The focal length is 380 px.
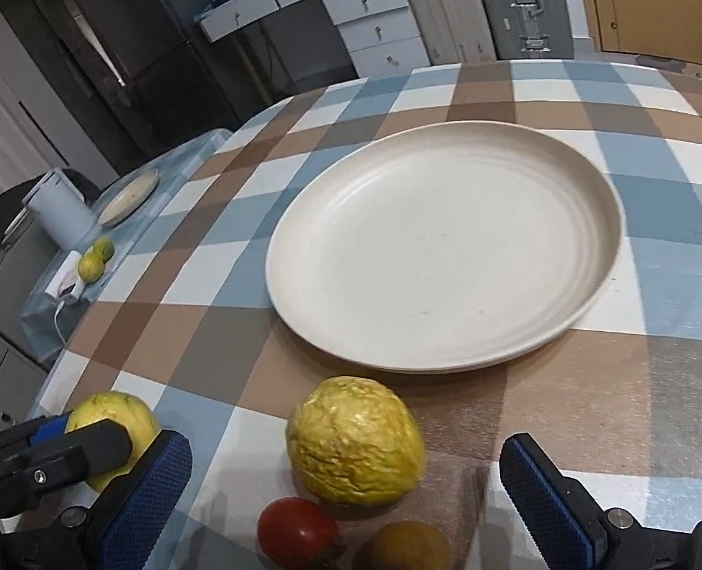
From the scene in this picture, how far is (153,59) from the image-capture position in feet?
5.37

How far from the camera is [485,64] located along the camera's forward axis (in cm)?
40.2

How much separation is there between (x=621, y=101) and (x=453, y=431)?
0.35 m

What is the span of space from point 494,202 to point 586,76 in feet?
0.90

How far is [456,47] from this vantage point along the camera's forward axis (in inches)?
54.64

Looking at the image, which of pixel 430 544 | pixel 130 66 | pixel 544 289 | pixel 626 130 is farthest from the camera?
pixel 130 66

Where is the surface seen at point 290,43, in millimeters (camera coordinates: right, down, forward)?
(-345, -1460, 1915)

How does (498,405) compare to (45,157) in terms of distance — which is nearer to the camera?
(498,405)

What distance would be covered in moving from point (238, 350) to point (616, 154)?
0.965 ft

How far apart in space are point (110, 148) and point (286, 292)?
295.0 cm

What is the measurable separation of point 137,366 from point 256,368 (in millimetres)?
115

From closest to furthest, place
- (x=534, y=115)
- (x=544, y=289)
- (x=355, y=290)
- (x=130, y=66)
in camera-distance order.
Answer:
(x=544, y=289) < (x=355, y=290) < (x=534, y=115) < (x=130, y=66)

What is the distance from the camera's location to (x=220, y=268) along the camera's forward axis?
28.2cm

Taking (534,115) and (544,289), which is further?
(534,115)

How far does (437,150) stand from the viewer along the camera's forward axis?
0.26m

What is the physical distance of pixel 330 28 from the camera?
1808 mm

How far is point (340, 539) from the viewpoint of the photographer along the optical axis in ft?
0.37

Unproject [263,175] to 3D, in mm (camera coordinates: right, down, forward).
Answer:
(-88, -114, 371)

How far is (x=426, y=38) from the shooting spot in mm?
1395

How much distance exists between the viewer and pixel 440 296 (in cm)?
18.5

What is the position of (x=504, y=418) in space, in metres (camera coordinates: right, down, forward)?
(0.062, 0.052, 0.136)

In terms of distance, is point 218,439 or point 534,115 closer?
point 218,439

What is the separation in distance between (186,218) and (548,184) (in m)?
0.34
